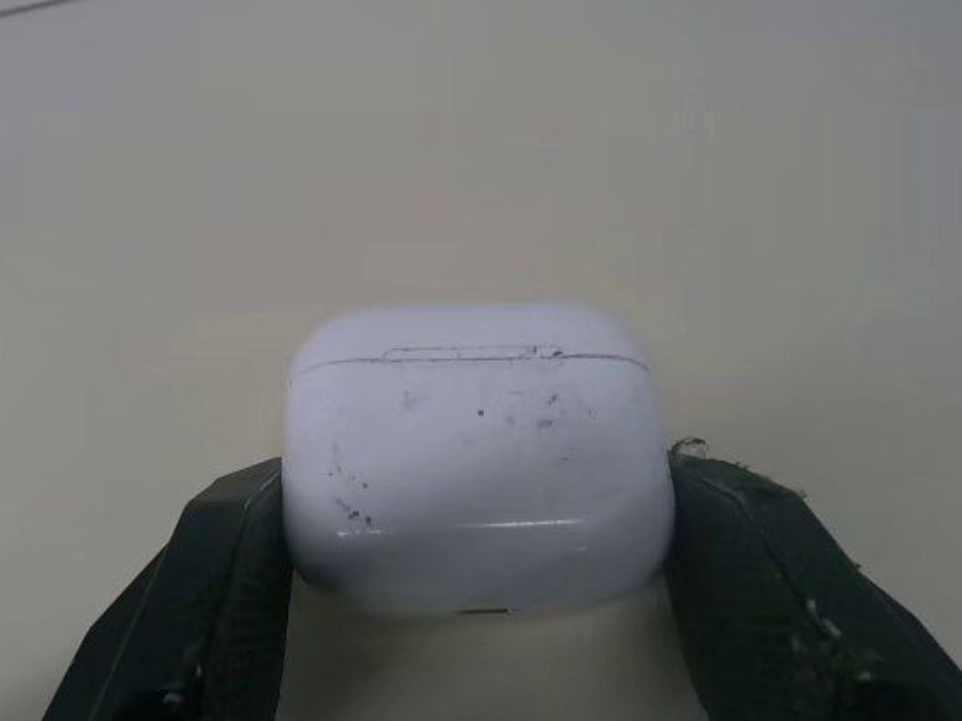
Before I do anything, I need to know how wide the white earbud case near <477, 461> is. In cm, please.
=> 4.7
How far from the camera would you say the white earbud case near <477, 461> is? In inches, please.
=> 3.2
